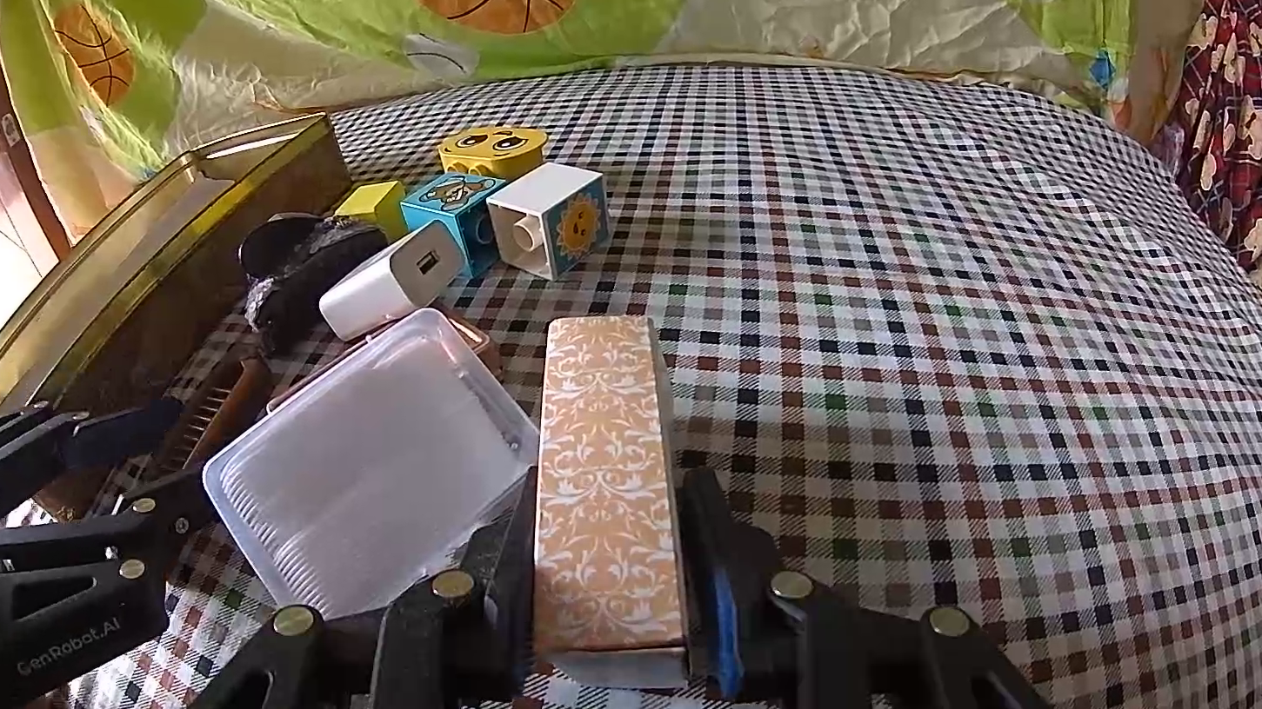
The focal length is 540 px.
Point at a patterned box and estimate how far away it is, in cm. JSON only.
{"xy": [607, 587], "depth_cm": 7.6}
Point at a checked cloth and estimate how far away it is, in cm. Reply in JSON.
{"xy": [959, 344], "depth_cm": 16.3}
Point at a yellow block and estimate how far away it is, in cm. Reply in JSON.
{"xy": [375, 202], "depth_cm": 21.9}
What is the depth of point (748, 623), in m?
0.07
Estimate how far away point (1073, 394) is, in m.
0.14
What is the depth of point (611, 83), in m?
0.39
